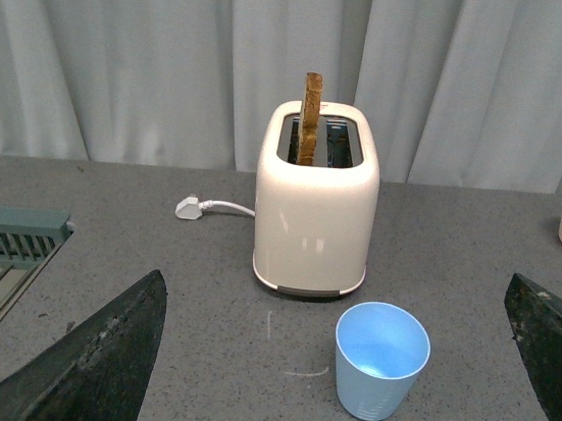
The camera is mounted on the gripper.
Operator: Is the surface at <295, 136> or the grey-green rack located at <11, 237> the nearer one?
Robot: the surface at <295, 136>
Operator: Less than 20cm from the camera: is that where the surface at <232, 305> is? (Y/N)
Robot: N
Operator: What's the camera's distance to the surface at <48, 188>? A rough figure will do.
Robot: about 68cm
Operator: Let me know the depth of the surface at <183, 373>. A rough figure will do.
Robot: about 39cm
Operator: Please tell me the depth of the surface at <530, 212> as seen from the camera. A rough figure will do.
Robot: about 65cm
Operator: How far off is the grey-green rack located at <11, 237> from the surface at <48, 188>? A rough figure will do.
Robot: about 11cm
